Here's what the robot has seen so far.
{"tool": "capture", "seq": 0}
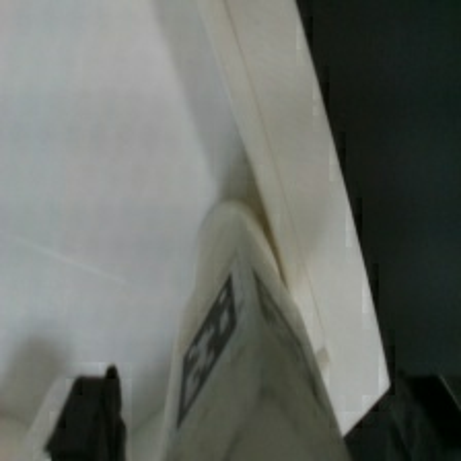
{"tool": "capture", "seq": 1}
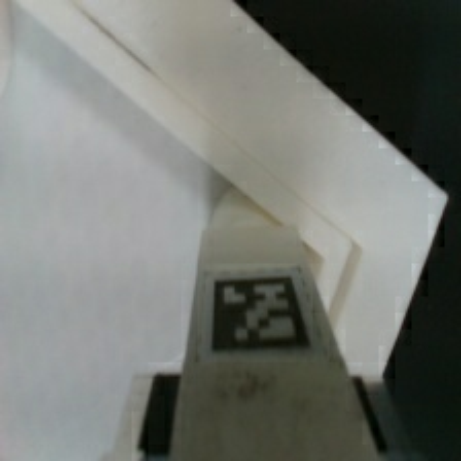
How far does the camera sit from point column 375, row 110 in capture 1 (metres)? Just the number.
0.127
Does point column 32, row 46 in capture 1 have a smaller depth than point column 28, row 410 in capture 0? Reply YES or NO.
YES.
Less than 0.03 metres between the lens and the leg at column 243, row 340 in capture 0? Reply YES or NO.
NO.
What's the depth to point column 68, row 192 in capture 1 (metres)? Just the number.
0.132
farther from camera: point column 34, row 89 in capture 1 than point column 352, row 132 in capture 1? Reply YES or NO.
YES.
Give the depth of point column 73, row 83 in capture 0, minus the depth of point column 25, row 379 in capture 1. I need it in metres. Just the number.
-0.021
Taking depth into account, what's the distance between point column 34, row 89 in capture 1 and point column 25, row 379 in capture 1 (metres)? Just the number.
0.075
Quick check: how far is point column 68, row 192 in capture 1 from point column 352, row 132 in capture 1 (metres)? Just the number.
0.109
